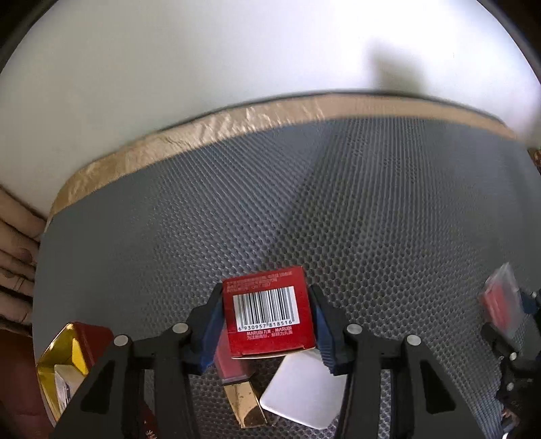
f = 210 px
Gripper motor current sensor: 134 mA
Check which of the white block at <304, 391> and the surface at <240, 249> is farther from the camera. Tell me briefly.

The surface at <240, 249> sits farther back.

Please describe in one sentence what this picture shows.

The picture shows a dark grey surface with a tan edge, on which several small objects lie near the black fingers of a gripper, including a red item with a white label held between them.

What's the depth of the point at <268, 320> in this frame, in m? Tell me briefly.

Depth: 0.10 m.

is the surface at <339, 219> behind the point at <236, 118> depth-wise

no

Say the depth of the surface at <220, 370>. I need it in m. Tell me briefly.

0.12 m, roughly.

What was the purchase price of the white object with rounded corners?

The photo cannot show that.

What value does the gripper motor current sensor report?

134 mA

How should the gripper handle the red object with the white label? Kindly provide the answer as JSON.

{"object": "red object with white label", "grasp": "hold by opposite sides", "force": "gentle but secure", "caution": "lift straight up to avoid disturbing the neighbouring items"}

